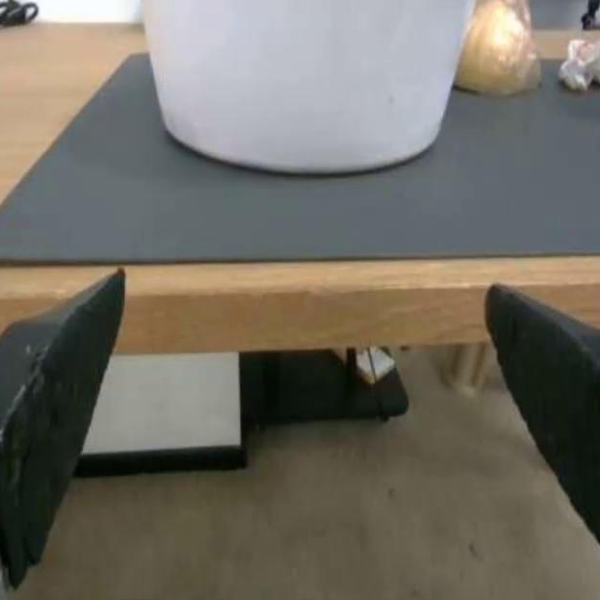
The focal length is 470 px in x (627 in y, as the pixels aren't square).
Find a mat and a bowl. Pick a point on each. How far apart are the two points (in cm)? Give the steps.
Mat: at (346, 202), depth ≈ 25.4 cm
Bowl: at (306, 59), depth ≈ 23.6 cm
Difference in the image plane ≈ 5.6 cm
Depth difference = 25.4 - 23.6 = 1.8 cm
Straight-line distance = sqrt(difference in the image plane^2 + depth difference^2) = sqrt(5.6^2 + 1.8^2) = 5.9 cm
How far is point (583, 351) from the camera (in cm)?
9.2
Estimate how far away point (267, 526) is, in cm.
103.8
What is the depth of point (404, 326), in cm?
21.8
